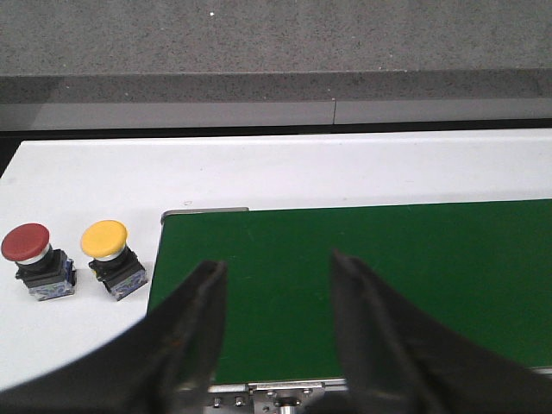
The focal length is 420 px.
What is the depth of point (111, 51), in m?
0.527
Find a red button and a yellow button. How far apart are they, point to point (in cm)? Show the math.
Red button: at (26, 241), depth ~ 35.9 cm
Yellow button: at (104, 237), depth ~ 36.2 cm
Offset across the image ~ 6.5 cm
Depth offset = 36.2 - 35.9 = 0.3 cm
Total distance = sqrt(offset across the image**2 + depth offset**2) = sqrt(6.5**2 + 0.3**2) = 6.5 cm
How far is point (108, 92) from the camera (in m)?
0.513
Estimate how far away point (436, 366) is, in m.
0.067
